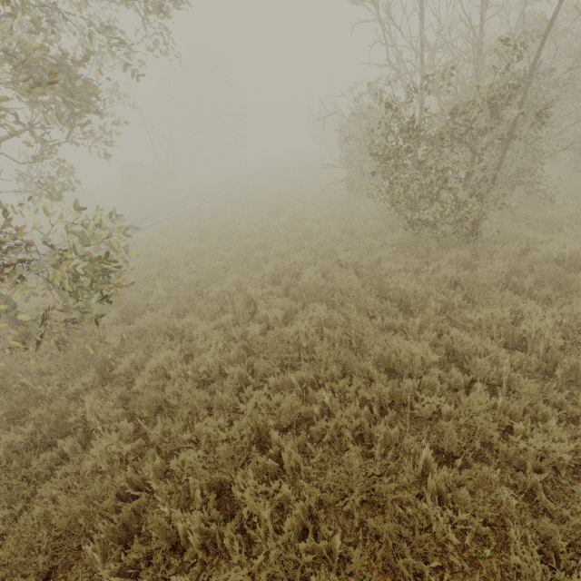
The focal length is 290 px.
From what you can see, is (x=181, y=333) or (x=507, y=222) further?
(x=507, y=222)

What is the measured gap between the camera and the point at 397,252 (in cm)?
827

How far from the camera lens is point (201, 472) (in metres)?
3.06

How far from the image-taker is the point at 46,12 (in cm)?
439

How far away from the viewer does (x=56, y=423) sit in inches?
176

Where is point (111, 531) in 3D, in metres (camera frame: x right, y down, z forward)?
(-1.86, 2.50, 3.02)

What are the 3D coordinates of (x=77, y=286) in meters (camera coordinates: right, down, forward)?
(-3.07, -0.06, 4.19)

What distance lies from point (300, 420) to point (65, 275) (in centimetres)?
354

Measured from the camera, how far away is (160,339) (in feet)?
19.6

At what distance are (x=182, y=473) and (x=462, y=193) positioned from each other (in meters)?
7.35

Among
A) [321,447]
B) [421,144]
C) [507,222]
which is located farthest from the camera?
[507,222]

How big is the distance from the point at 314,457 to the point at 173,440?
1.86m

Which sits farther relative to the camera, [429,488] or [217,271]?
[217,271]

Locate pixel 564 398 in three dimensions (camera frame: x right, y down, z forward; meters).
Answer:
(3.35, 1.33, 3.56)

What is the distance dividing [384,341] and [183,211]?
682 inches

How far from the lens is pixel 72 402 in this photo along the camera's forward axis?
14.4 ft

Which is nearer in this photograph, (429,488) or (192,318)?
(429,488)

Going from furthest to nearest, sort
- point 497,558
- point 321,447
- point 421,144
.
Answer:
point 421,144
point 321,447
point 497,558

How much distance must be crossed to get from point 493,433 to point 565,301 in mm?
3872

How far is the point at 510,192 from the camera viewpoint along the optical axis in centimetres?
818

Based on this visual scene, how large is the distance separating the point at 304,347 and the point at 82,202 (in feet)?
104
